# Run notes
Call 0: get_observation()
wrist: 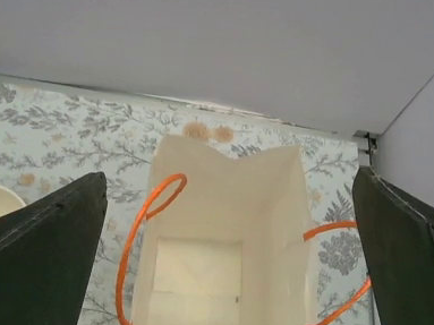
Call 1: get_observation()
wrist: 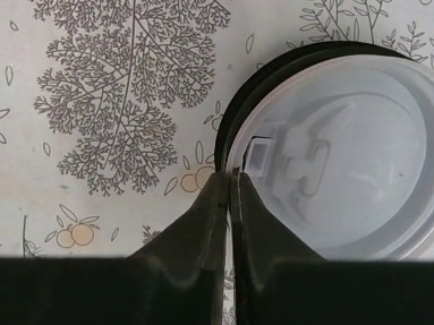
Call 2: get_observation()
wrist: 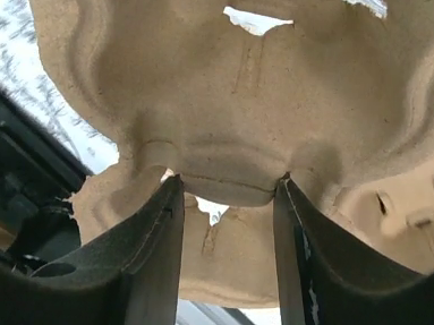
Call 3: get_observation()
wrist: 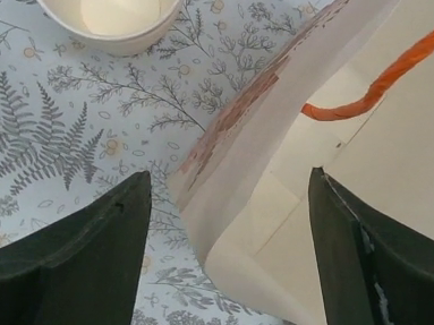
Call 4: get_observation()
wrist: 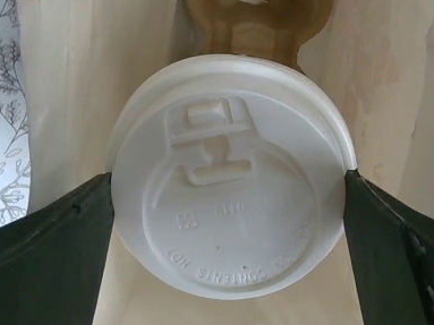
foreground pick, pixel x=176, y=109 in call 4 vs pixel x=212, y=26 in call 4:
pixel x=176, y=109 in call 4
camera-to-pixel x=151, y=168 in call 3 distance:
40.7 cm
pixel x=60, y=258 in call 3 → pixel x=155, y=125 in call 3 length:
32.9 cm
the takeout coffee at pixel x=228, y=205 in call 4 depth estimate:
14.9 cm
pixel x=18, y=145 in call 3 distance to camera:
38.8 cm
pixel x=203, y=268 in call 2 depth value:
21.8 cm
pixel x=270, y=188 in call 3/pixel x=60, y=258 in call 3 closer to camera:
pixel x=60, y=258 in call 3
